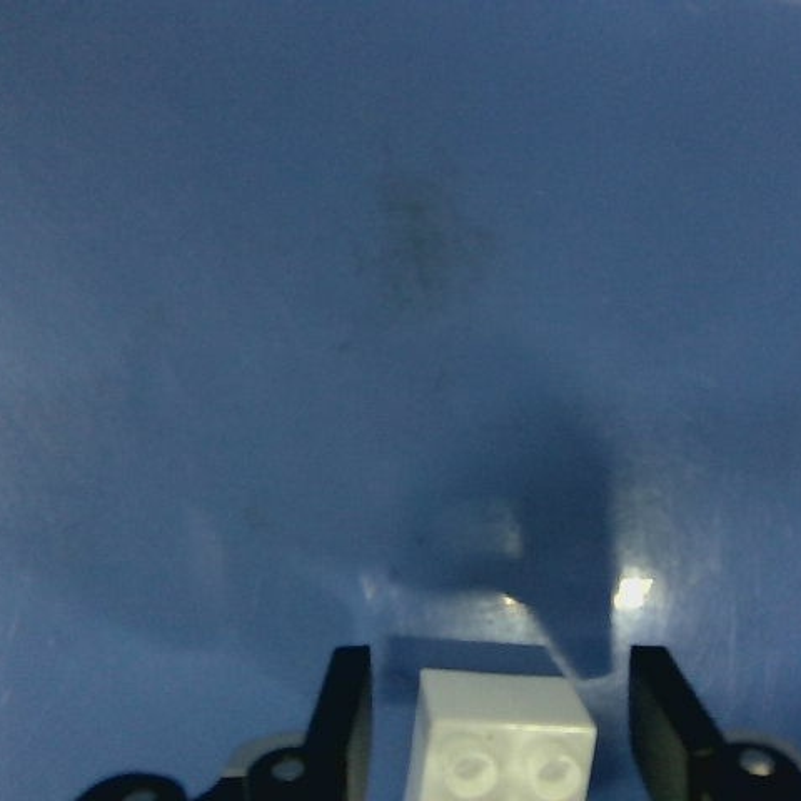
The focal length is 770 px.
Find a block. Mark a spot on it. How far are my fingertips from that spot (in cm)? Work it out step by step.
Where the fingertips would meet: pixel (506, 681), depth ≈ 16.0 cm
Block: pixel (496, 738), depth ≈ 14.8 cm
Ahead = object depth - fingertip depth = 14.8 - 16.0 = -1.2 cm
Right of the fingertips ≈ -0.3 cm
Down from the fingertips ≈ 0.6 cm
Total distance = √(ahead² + right² + down²) = √((-1.2)² + (-0.3)² + 0.6²) = 1.4 cm
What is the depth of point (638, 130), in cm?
15.3
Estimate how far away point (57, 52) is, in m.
0.139
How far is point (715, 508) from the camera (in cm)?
16.7
